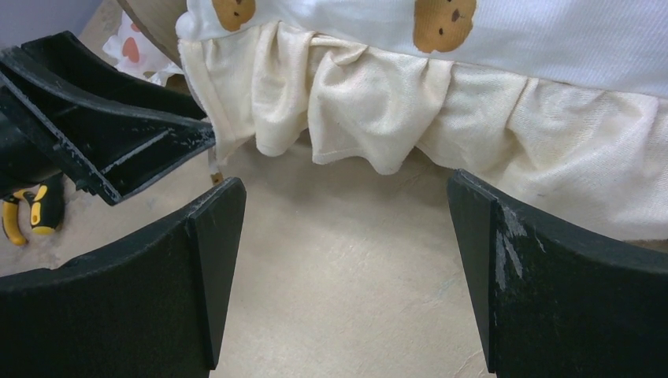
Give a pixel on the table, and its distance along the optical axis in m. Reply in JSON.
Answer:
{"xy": [346, 268], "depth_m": 0.324}

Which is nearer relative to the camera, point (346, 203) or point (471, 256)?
point (471, 256)

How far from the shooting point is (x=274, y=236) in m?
0.364

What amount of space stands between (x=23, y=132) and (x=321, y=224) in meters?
0.237

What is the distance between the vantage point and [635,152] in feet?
0.510

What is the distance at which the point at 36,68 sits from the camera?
0.668 feet

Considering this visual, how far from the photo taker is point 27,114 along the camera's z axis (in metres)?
0.199

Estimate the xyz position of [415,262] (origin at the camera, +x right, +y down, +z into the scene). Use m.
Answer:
(0.067, 0.062, 0.307)

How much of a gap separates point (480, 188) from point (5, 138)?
0.280m

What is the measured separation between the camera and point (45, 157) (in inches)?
8.83

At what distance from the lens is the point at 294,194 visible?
38.0 cm

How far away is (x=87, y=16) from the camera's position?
1.907 feet

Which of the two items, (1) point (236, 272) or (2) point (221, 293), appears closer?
(2) point (221, 293)

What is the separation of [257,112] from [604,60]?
0.205 m

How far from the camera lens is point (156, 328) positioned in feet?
0.263

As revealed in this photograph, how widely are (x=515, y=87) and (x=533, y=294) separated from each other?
0.127 metres

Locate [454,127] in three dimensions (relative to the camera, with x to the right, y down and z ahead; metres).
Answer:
(0.066, -0.039, 0.198)

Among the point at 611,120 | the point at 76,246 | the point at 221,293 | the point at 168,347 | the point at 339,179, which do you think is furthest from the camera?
the point at 76,246
